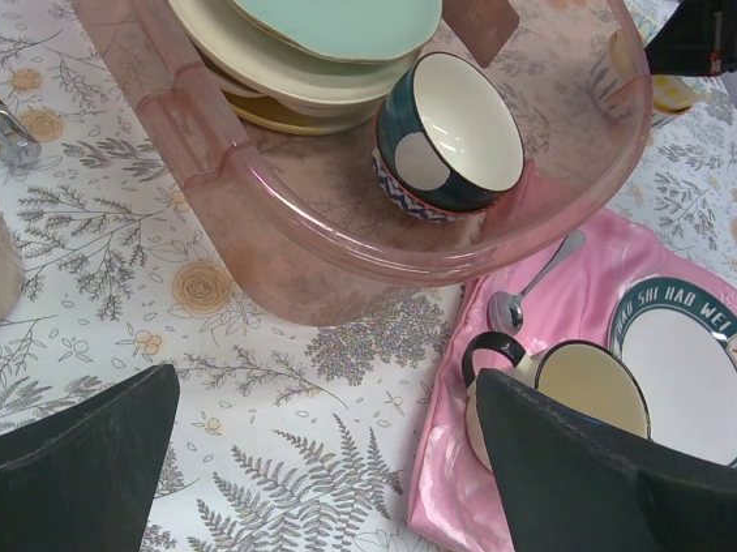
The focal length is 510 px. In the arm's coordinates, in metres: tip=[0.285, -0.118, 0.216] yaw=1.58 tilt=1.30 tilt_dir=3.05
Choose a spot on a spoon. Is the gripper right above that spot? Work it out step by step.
Spoon: at (504, 306)
Spot straight below the gripper: (222, 462)
Offset right in the picture ≈ 0.207 m
Offset up in the picture ≈ 0.127 m
Picture right, in the arm's axes = (cos(yaw), sin(yaw)) = (cos(1.58), sin(1.58)) = (-0.009, 1.000)
Picture up, in the arm's axes = (-sin(yaw), cos(yaw)) = (-1.000, -0.009)
Move = offset right · picture right + offset up · picture up = 0.207 · (-0.009, 1.000) + 0.127 · (-1.000, -0.009) = (-0.129, 0.206) m
Target = tip + move = (0.285, -0.118) + (-0.129, 0.206) = (0.156, 0.088) m
Distance to move = √((-0.129)² + 0.206²) = 0.243 m
Lined up (within 0.02 m)? 0.243 ≥ 0.02, so no
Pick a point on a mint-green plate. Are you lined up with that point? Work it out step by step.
Mint-green plate: at (347, 31)
Spot straight below the gripper: (222, 462)
Offset right in the picture ≈ 0.050 m
Offset up in the picture ≈ 0.290 m
Picture right, in the arm's axes = (cos(yaw), sin(yaw)) = (cos(1.58), sin(1.58)) = (-0.009, 1.000)
Picture up, in the arm's axes = (-sin(yaw), cos(yaw)) = (-1.000, -0.009)
Move = offset right · picture right + offset up · picture up = 0.050 · (-0.009, 1.000) + 0.290 · (-1.000, -0.009) = (-0.290, 0.047) m
Target = tip + move = (0.285, -0.118) + (-0.290, 0.047) = (-0.005, -0.071) m
Distance to move = √((-0.290)² + 0.047²) = 0.294 m
Lined up (within 0.02 m)? 0.294 ≥ 0.02, so no
